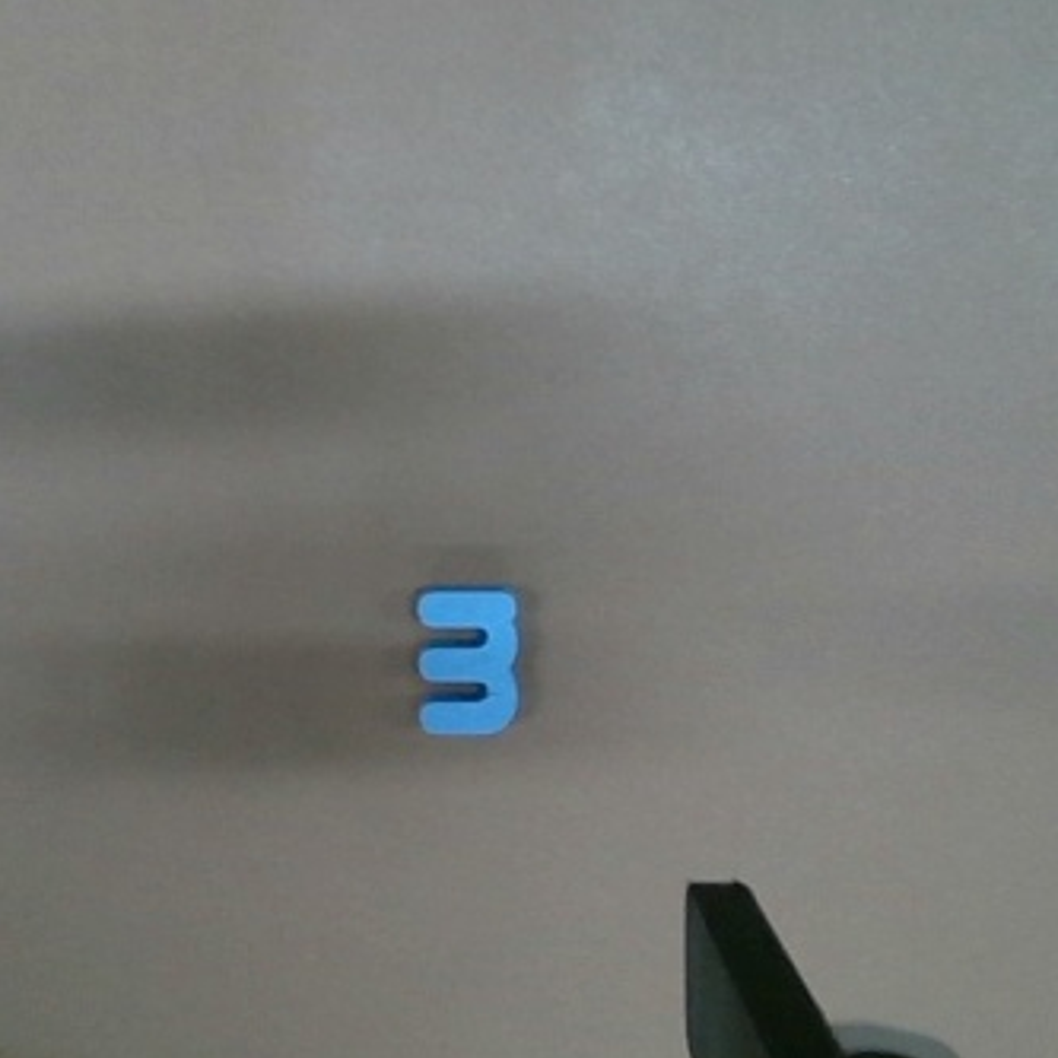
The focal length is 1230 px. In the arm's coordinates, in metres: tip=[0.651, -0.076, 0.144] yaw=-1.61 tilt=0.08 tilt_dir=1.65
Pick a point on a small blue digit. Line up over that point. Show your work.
Small blue digit: at (481, 611)
Spot straight below the gripper: (402, 624)
Error right in the picture ≈ 0.020 m
Error up in the picture ≈ 0.005 m
Picture right, in the arm's axes = (cos(yaw), sin(yaw)) = (cos(-1.61), sin(-1.61)) = (-0.039, -0.999)
Picture up, in the arm's axes = (-sin(yaw), cos(yaw)) = (0.999, -0.039)
Move = error right · picture right + error up · picture up = 0.020 · (-0.039, -0.999) + 0.005 · (0.999, -0.039) = (0.004, -0.020) m
New position = tip + move = (0.651, -0.076) + (0.004, -0.020) = (0.655, -0.096) m
Length of the move = √(0.004² + (-0.020)²) = 0.02040 m
Lined up before moving (within 0.02 m)? 0.02040 ≥ 0.02, so no
